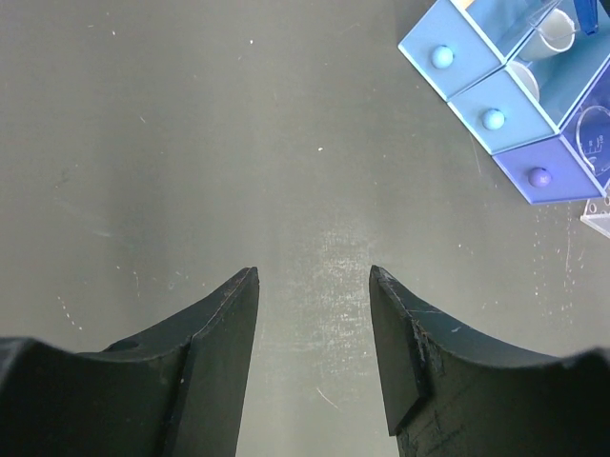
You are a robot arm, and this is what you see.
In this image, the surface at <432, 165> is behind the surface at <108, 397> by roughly 12.3 in.
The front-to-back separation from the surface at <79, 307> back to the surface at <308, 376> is 2.0 in.
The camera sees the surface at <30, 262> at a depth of 10.0 in.
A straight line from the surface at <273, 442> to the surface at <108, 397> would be 11.5 in long.
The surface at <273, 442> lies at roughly 11.8 in from the camera.
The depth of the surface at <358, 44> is 13.6 in.
